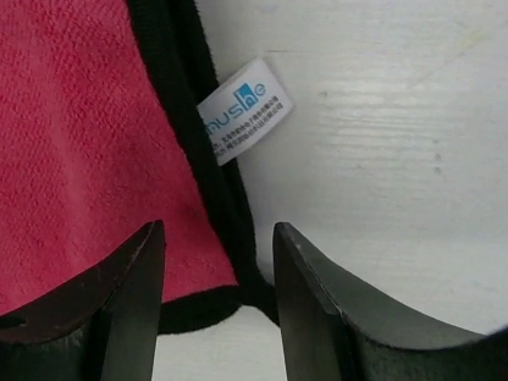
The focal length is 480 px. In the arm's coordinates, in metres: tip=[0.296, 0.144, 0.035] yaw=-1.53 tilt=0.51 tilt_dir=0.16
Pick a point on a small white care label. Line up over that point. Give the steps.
Small white care label: pixel (241, 112)
Going straight down, the gripper lands at: (219, 223)
Error right in the picture: about 0.006 m
Error up in the picture: about 0.034 m
Picture right, in the arm's axes = (cos(yaw), sin(yaw)) = (cos(-1.53), sin(-1.53)) = (0.041, -0.999)
Picture up, in the arm's axes = (-sin(yaw), cos(yaw)) = (0.999, 0.041)
Move = error right * picture right + error up * picture up = 0.006 * (0.041, -0.999) + 0.034 * (0.999, 0.041) = (0.034, -0.005) m
Goal = tip + move = (0.296, 0.144) + (0.034, -0.005) = (0.330, 0.139) m
Length of the move = sqrt(0.034^2 + (-0.005)^2) = 0.034 m
Lined up before moving (within 0.02 m)? 0.034 >= 0.02, so no
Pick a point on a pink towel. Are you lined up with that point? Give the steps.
Pink towel: pixel (12, 86)
Going straight down, the gripper lands at: (219, 223)
Error right in the picture: about -0.063 m
Error up in the picture: about 0.044 m
Picture right, in the arm's axes = (cos(yaw), sin(yaw)) = (cos(-1.53), sin(-1.53)) = (0.041, -0.999)
Picture up, in the arm's axes = (-sin(yaw), cos(yaw)) = (0.999, 0.041)
Move = error right * picture right + error up * picture up = -0.063 * (0.041, -0.999) + 0.044 * (0.999, 0.041) = (0.041, 0.065) m
Goal = tip + move = (0.296, 0.144) + (0.041, 0.065) = (0.337, 0.209) m
Length of the move = sqrt(0.041^2 + 0.065^2) = 0.077 m
Lined up (within 0.02 m)? 0.077 >= 0.02, so no
